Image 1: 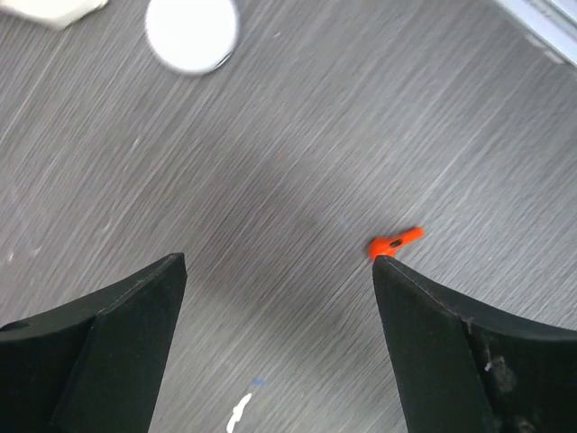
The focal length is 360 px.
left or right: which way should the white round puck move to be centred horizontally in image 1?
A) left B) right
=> B
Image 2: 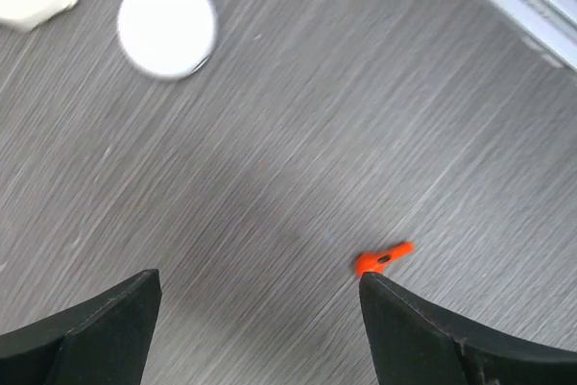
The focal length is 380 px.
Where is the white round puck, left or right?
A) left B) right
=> A
